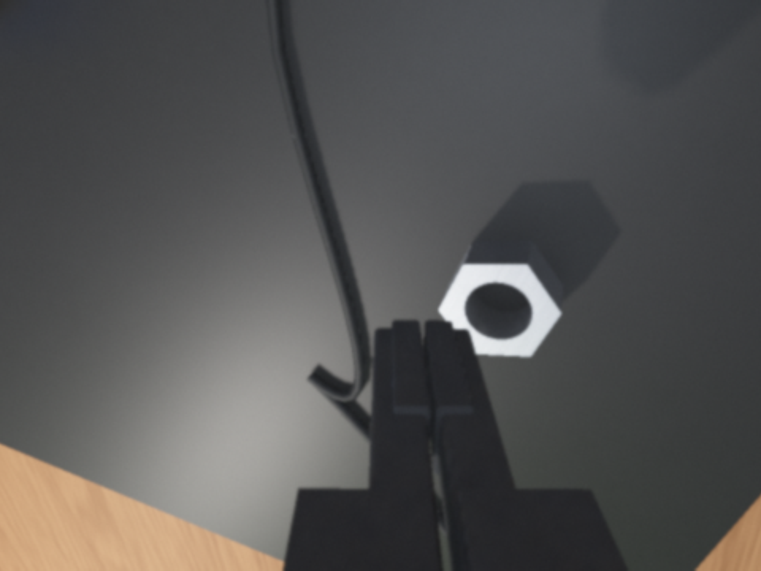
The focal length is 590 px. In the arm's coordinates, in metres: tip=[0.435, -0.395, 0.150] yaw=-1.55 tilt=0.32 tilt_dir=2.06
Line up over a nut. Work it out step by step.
Nut: at (503, 324)
Where the gripper would land: (457, 259)
Error right in the picture ≈ 0.018 m
Error up in the picture ≈ -0.017 m
Picture right, in the arm's axes = (cos(yaw), sin(yaw)) = (cos(-1.55), sin(-1.55)) = (0.021, -1.000)
Picture up, in the arm's axes = (-sin(yaw), cos(yaw)) = (1.000, 0.021)
Move = error right · picture right + error up · picture up = 0.018 · (0.021, -1.000) + (-0.017) · (1.000, 0.021) = (-0.017, -0.018) m
Goal = tip + move = (0.435, -0.395) + (-0.017, -0.018) = (0.418, -0.413) m
Distance to move = √((-0.017)² + (-0.018)²) = 0.025 m
Lined up already (within 0.02 m)? 0.025 ≥ 0.02, so no
